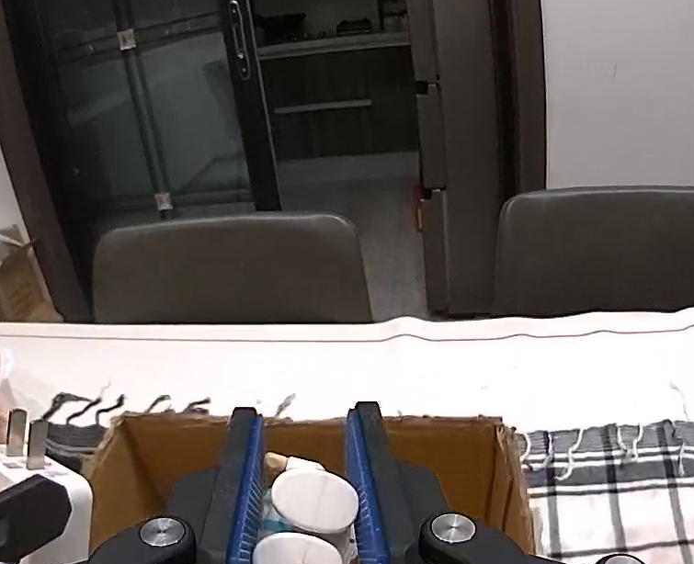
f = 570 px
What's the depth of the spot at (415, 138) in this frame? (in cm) I'd say 330.8 cm.
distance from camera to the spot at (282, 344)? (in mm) Around 639 mm.
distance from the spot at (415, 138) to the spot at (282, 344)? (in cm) I get 286.8 cm.
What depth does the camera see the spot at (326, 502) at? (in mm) It's about 99 mm away.
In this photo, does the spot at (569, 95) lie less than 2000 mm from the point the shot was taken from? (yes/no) yes
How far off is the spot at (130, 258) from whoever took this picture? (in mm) The depth is 705 mm.
